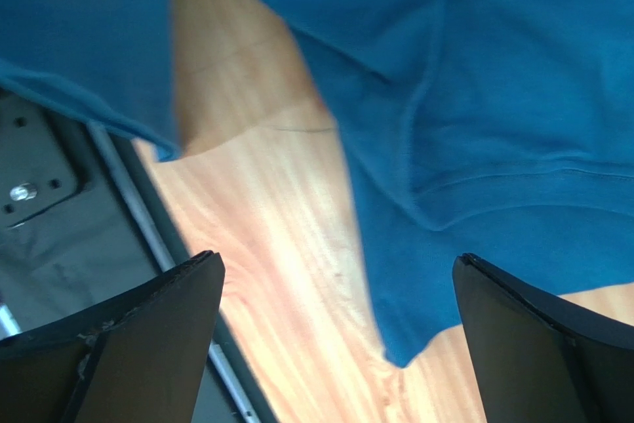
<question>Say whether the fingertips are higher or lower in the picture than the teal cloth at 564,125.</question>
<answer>Lower.</answer>
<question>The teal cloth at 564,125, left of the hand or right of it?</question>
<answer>Right.</answer>
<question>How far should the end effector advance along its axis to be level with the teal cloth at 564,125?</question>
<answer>~8.2 cm.</answer>
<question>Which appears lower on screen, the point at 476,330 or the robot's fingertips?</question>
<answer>The point at 476,330.</answer>
